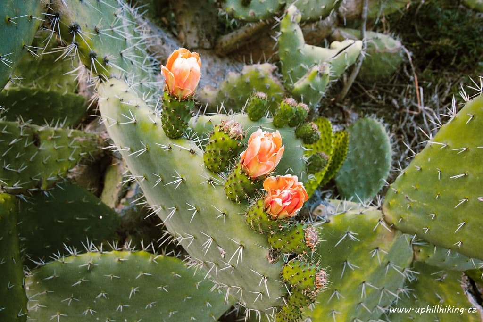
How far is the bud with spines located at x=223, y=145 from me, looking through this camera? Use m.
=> 0.520 metres, roughly.
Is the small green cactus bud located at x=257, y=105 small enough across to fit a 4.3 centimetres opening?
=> Yes.
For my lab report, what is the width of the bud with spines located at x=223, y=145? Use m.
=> About 0.034 metres, judging by the image.
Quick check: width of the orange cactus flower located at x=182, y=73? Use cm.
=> The orange cactus flower located at x=182, y=73: about 4.3 centimetres.
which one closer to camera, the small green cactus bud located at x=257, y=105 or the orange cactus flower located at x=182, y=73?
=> The orange cactus flower is nearer the lens.
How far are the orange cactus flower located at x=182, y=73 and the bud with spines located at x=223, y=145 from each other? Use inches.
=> Around 3.5 inches, point to point.
